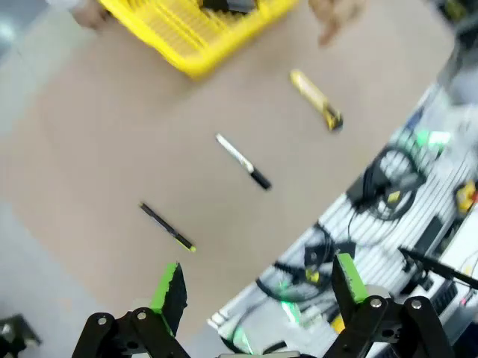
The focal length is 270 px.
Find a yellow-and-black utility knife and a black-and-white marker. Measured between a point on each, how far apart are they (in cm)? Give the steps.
Yellow-and-black utility knife: pixel (317, 99), depth ≈ 49.8 cm
Black-and-white marker: pixel (244, 161), depth ≈ 48.7 cm
Gap in the image plane ≈ 19.1 cm
Depth gap = 49.8 − 48.7 = 1.1 cm
Straight-line distance = √(gap in the image plane² + depth gap²) = √(19.1² + 1.1²) = 19.1 cm
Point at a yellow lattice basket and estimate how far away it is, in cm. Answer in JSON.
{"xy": [180, 38], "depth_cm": 45.4}
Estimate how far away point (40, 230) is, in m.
0.45
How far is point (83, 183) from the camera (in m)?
0.46
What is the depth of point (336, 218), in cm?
69.5
